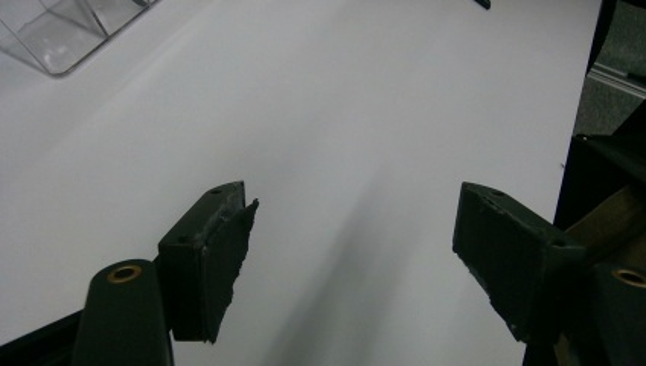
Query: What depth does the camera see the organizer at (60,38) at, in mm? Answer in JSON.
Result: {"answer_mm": 223}
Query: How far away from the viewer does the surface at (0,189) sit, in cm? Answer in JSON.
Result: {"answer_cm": 17.6}
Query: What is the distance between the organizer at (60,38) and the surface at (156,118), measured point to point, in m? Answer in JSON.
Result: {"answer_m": 0.098}
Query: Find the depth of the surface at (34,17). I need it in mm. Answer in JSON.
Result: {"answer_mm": 232}
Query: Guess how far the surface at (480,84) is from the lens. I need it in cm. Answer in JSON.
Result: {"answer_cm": 22.8}
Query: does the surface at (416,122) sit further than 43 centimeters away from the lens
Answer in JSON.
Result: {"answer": false}
